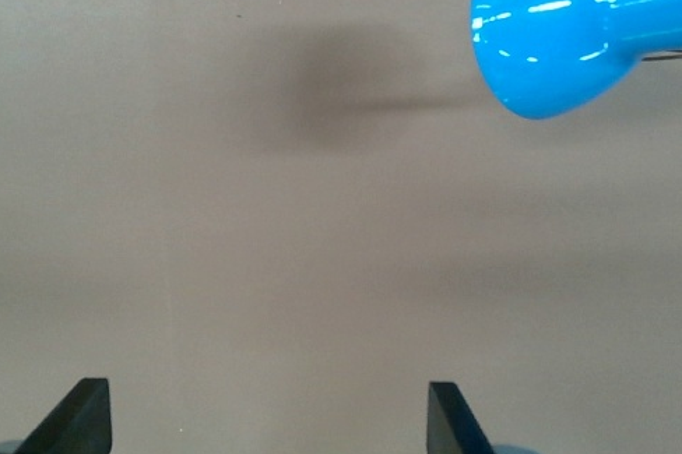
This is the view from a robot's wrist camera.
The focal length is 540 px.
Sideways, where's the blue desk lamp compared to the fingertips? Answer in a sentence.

The TCP must translate sideways to align with the blue desk lamp, by 0.147 m to the right.

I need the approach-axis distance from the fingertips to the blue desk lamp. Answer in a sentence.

The fingertips would come level with the blue desk lamp after a forward move of 0.125 m.

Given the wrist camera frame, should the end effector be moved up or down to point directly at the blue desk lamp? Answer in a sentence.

Judging by the wrist camera, the tool tip reaches alignment with the blue desk lamp by moving up.

